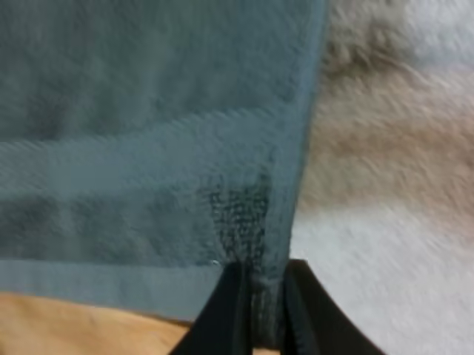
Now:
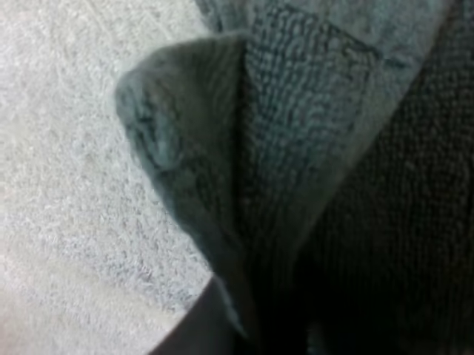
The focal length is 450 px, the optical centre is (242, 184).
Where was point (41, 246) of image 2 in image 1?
out of view
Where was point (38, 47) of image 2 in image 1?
out of view
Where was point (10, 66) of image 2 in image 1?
out of view
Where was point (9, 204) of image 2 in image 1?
out of view
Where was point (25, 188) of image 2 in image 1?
out of view
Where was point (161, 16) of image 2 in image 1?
out of view
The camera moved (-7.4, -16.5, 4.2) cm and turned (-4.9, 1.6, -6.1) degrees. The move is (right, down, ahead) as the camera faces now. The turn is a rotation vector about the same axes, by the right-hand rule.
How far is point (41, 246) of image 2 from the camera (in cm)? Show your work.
Same point in image 1: out of view, so can't triangulate
Depth by eye ≈ 26.6 cm
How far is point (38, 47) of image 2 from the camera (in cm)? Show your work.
Same point in image 1: out of view, so can't triangulate
Depth by eye ≈ 20.8 cm
